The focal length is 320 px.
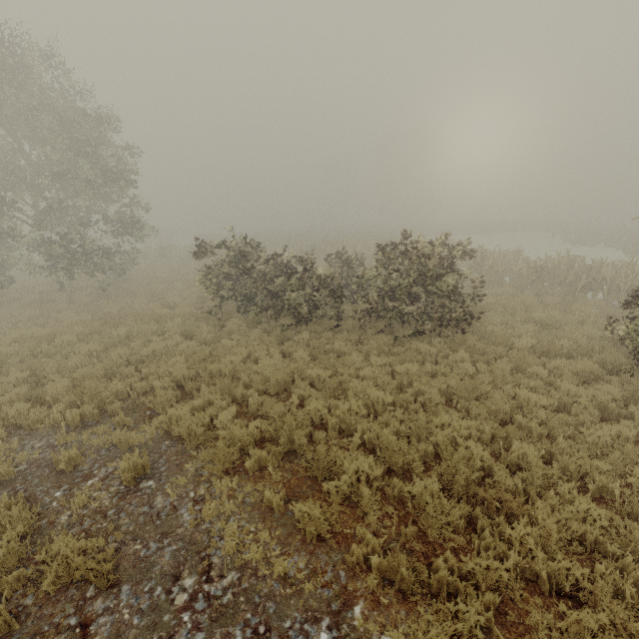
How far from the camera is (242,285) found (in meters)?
12.4

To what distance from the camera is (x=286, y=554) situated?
442 cm

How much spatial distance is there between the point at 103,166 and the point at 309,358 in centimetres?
1462

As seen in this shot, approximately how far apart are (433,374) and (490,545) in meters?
4.83

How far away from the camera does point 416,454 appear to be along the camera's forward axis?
541 cm

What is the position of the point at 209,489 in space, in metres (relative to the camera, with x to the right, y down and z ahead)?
(-1.89, 2.92, 5.48)

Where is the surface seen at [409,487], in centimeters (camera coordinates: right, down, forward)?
(138, 257, 488)

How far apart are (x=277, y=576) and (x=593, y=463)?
527cm

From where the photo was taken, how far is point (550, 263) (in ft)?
53.6

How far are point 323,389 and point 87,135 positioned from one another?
1705 centimetres

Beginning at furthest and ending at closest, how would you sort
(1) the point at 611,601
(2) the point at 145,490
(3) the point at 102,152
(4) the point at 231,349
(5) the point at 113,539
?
(3) the point at 102,152
(4) the point at 231,349
(2) the point at 145,490
(5) the point at 113,539
(1) the point at 611,601

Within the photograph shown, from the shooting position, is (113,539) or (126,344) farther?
(126,344)

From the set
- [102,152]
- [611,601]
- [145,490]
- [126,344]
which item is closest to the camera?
[611,601]

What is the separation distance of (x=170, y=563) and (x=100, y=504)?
6.11 feet

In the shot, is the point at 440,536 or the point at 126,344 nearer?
the point at 440,536

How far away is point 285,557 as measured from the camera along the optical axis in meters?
4.24

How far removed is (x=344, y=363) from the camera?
895 cm

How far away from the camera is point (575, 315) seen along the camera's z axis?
12.5m

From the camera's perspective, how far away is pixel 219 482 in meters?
5.54

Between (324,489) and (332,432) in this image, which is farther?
(332,432)

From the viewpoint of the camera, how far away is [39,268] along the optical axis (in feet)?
56.3

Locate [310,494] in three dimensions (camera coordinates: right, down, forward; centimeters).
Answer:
(-15, 286, 521)

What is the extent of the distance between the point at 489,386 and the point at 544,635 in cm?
483
